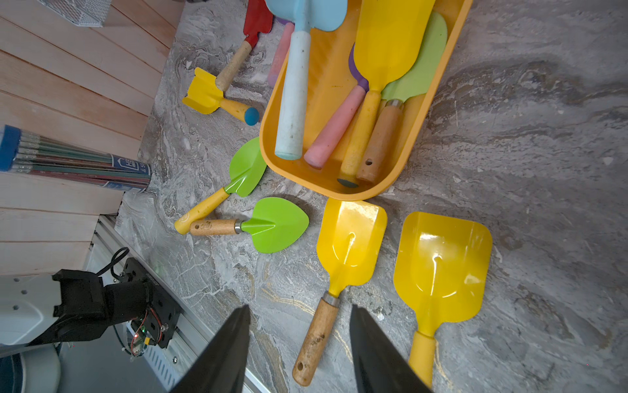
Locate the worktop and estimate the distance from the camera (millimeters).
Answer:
(509,136), 199 millimeters

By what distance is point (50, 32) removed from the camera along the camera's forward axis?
437 mm

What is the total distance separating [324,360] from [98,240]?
25.14 inches

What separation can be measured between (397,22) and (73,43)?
0.644 metres

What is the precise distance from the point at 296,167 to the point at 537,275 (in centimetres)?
23.0

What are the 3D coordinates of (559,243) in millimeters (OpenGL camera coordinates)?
(206, -37, -175)

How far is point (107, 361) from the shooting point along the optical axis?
45.7 cm

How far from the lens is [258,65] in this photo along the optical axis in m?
0.376

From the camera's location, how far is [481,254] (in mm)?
180

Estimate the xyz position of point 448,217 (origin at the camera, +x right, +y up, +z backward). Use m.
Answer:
(0.133, -0.020, -0.197)

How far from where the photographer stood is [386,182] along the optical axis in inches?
7.31

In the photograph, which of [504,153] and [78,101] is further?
[78,101]

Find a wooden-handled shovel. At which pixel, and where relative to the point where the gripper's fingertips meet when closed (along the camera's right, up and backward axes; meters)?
(350,238), offset (0.055, 0.004, -0.153)

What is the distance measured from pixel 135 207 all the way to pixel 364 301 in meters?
0.526

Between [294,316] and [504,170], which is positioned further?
[294,316]

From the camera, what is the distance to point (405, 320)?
218 millimetres

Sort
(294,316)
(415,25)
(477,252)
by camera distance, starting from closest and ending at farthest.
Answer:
1. (477,252)
2. (415,25)
3. (294,316)

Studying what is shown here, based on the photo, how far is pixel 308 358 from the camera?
229mm

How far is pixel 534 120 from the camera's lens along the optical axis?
0.193 m
